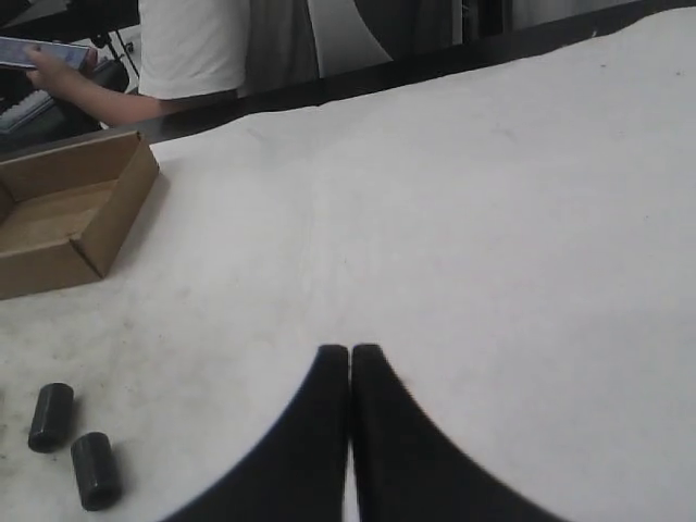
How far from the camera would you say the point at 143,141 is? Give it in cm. 46.7 cm
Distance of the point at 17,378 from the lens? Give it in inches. 12.7 in
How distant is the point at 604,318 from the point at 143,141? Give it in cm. 38.8 cm
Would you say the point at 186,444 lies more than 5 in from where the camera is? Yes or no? Yes
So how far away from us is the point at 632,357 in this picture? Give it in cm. 23.9 cm
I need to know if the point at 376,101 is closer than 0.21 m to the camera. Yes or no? No
